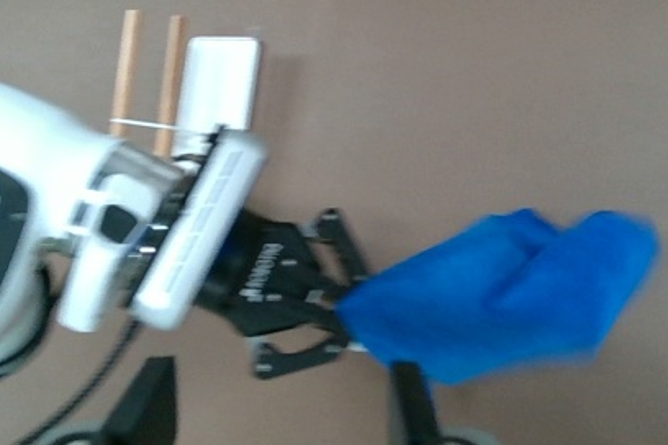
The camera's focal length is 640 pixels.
How far must I push the gripper forward so the fingertips line up with the towel at (503,296)? Answer in mm. Answer in a sentence. -> The fingertips would draw even with the towel at (503,296) after a forward move of 241 millimetres.
Determine whether the towel at (503,296) is positioned to the right of the gripper in the frame. Return a boolean. -> true
